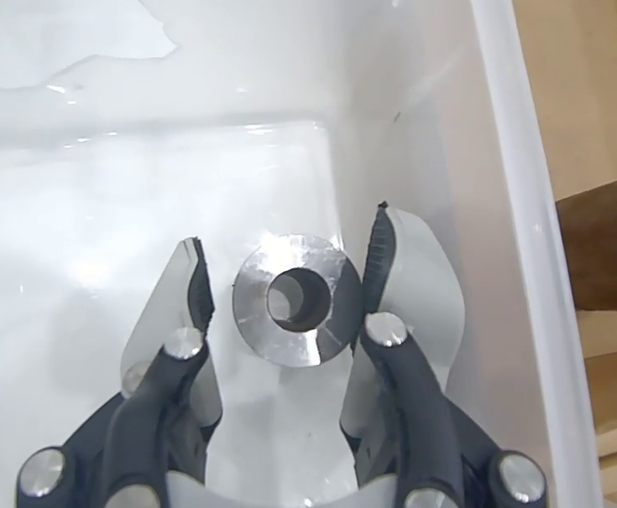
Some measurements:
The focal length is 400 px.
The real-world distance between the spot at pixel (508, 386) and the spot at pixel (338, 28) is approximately 0.107 m.
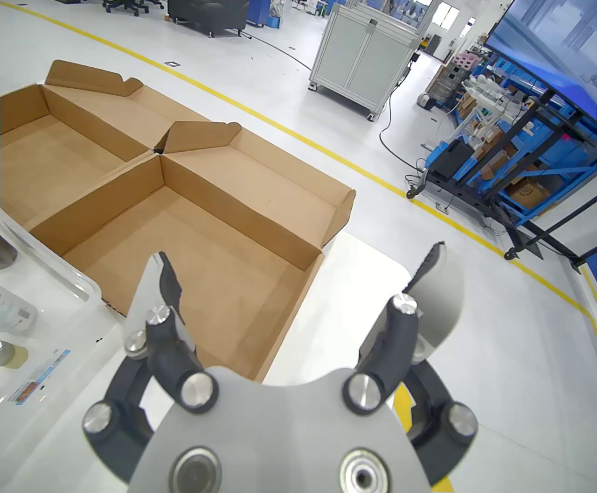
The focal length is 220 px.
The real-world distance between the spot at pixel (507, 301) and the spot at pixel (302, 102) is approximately 2.451 m.
